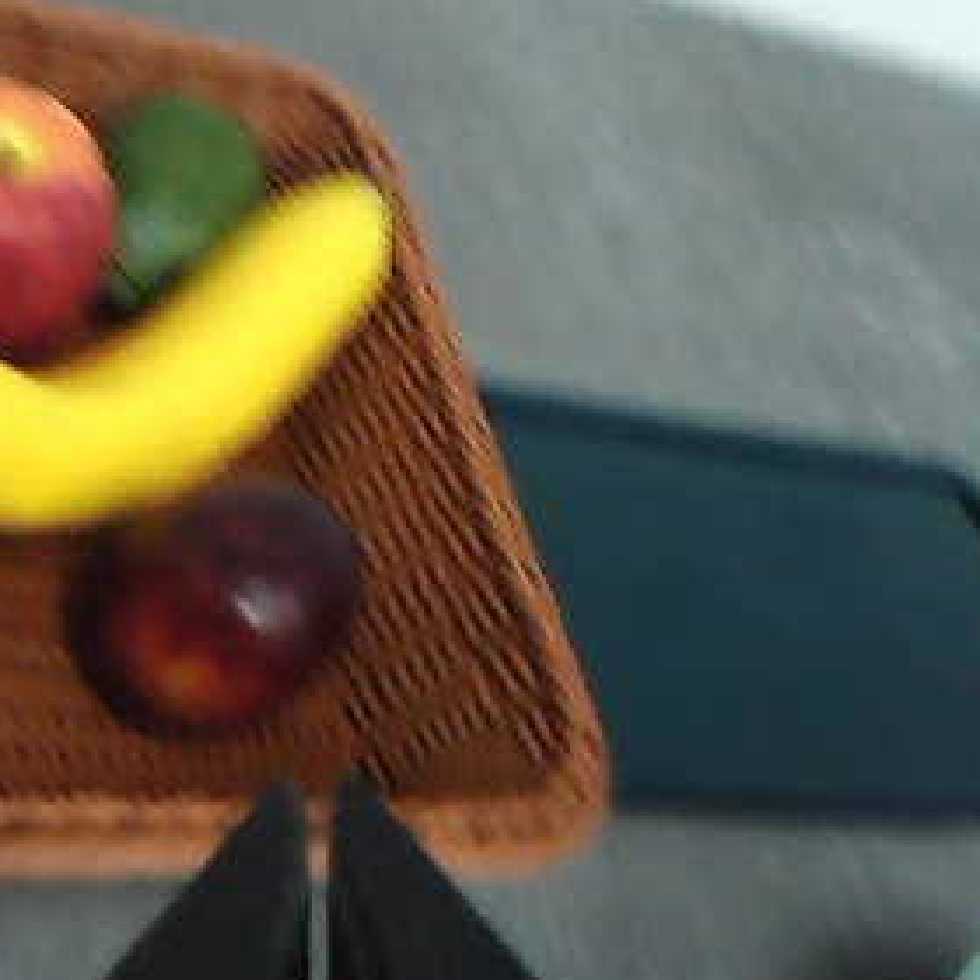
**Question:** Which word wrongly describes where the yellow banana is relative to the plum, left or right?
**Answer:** right

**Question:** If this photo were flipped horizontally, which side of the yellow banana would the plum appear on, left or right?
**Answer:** left

